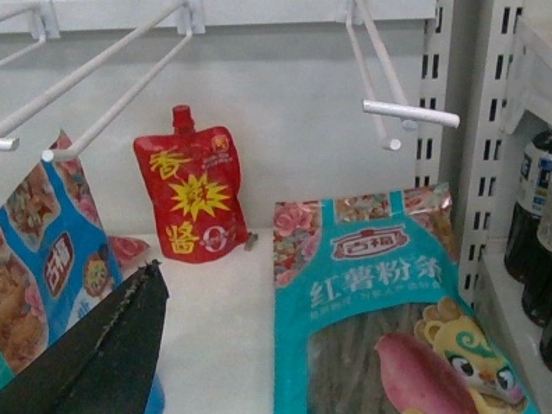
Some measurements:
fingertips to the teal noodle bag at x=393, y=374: 344 millimeters
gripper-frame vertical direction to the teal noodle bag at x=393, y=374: down
